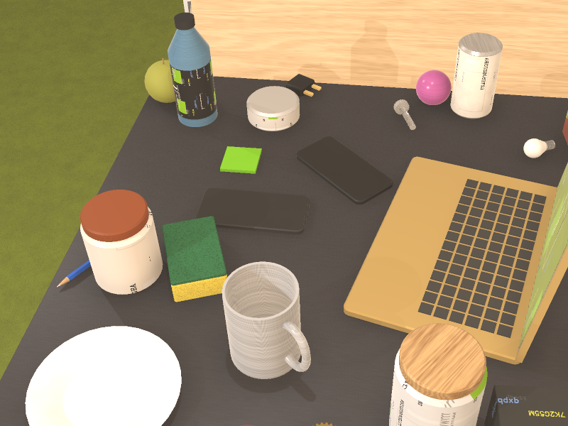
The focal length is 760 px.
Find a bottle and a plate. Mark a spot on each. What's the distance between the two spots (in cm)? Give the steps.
Bottle: at (192, 74), depth ≈ 117.2 cm
Plate: at (106, 380), depth ≈ 88.2 cm
Gap in the image plane ≈ 41.2 cm
Depth gap = 117.2 - 88.2 = 29.0 cm
Total distance = √(gap in the image plane² + depth gap²) = √(41.2² + 29.0²) = 50.4 cm
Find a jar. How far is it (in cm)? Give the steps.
Location: (121, 241)
Edges: (108, 191), (133, 293)
Span in the image = √((133 - 108)² + (293 - 191)²) = 105 px
True span ≈ 13.3 cm
Distance from the camera = focal length × true span / span in the image = 760 × 13.3 / 105 = 96.3 cm
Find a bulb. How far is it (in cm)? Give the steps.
Location: (537, 147)
Edges: (524, 152), (549, 140)
Span in the image = √((549 - 524)² + (152 - 140)²) = 28 px
True span ≈ 4.4 cm
Distance from the camera = focal length × true span / span in the image = 760 × 4.4 / 28 = 119.4 cm
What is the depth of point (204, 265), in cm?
96.3
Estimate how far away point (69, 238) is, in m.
2.40
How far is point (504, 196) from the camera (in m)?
1.07
